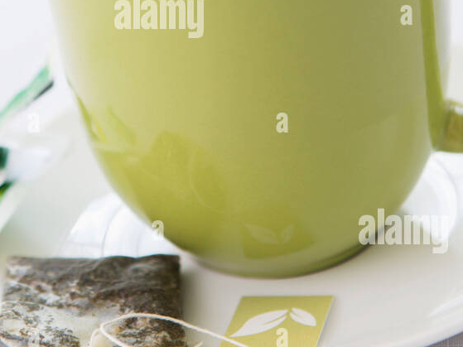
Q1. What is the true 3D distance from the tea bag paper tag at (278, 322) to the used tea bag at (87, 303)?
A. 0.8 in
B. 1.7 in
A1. B

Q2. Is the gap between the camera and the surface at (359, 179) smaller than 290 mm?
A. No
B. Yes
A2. A

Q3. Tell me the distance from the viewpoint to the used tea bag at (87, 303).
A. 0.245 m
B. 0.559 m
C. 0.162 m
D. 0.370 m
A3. D

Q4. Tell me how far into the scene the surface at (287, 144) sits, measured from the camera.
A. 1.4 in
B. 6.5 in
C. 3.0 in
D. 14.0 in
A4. D

